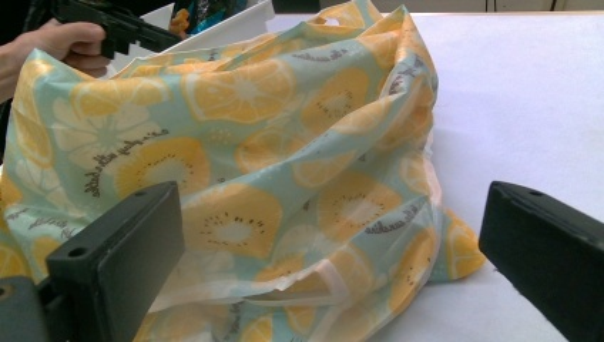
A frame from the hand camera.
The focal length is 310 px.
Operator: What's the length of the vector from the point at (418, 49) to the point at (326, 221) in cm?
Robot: ~10.6 cm
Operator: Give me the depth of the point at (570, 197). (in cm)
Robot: Maybe 18.7 cm.
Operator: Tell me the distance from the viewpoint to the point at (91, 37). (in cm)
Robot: The point at (91, 37) sits about 34.1 cm away.
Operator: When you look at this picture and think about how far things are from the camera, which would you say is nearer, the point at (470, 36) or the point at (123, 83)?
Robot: I'd say the point at (123, 83).
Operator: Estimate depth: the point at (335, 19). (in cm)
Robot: It's 26.7 cm away.
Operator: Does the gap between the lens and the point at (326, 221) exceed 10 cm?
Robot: Yes.
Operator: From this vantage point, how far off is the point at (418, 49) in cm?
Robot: Looks like 16.8 cm.
